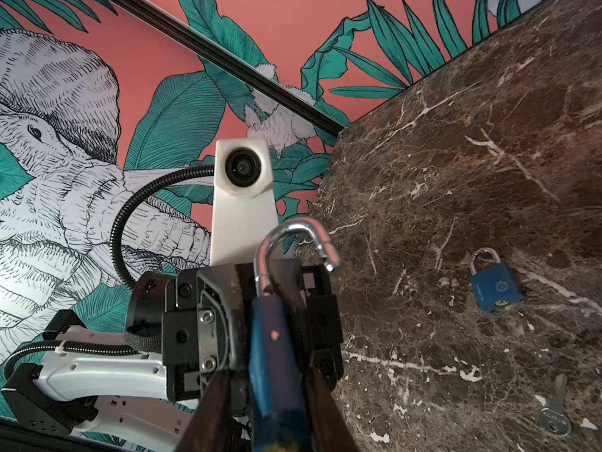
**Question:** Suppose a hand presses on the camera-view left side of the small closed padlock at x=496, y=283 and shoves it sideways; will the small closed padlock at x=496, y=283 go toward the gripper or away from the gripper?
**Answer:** away from the gripper

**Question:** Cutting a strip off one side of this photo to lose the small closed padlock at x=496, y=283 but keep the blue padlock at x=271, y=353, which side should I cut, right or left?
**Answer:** right

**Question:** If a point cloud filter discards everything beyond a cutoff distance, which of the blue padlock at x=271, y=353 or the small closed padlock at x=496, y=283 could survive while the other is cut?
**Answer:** the blue padlock

